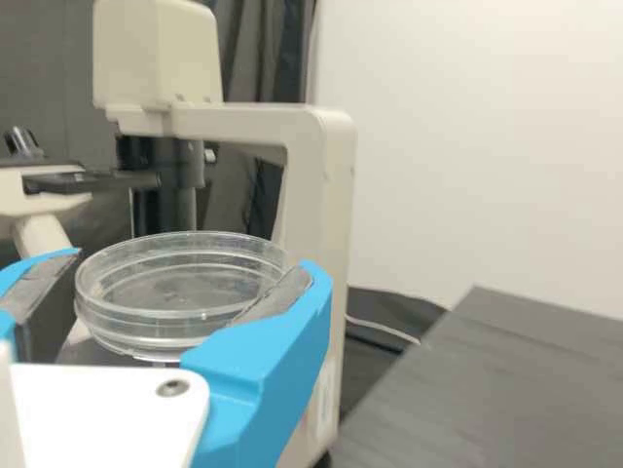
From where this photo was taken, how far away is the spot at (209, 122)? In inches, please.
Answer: 10.0 in
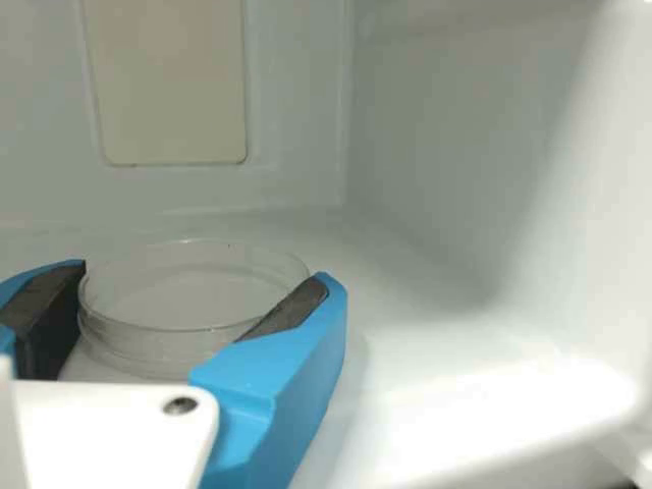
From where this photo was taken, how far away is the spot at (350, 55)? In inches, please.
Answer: 12.4 in
